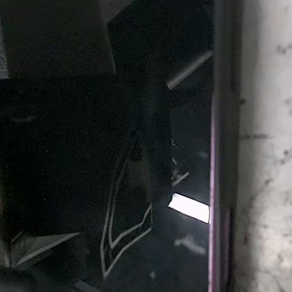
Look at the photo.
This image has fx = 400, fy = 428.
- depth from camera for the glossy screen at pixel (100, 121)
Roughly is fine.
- Around 10 centimeters
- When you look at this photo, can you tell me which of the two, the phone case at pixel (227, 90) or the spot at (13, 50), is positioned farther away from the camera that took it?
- The spot at (13, 50)
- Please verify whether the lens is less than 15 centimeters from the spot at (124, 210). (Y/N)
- Y
